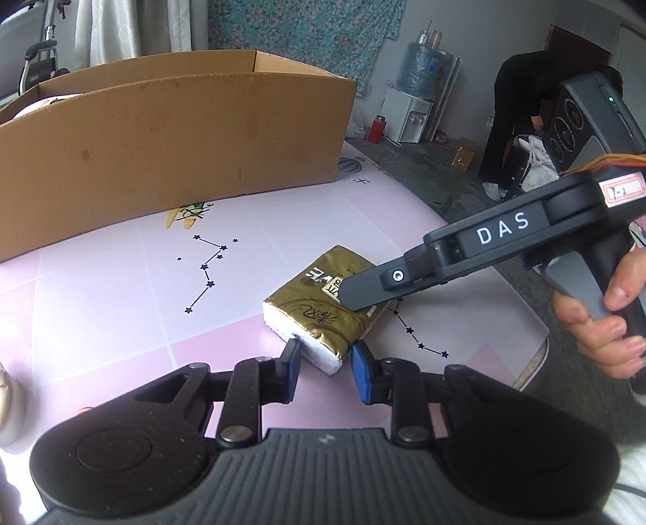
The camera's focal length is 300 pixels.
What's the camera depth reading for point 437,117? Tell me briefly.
203.0 cm or so.
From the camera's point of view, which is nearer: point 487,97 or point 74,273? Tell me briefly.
Point 74,273, by the look of it.
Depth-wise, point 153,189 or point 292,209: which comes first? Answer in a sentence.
Point 153,189 is in front.
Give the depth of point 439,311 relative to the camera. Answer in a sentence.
That's 19.6 cm.
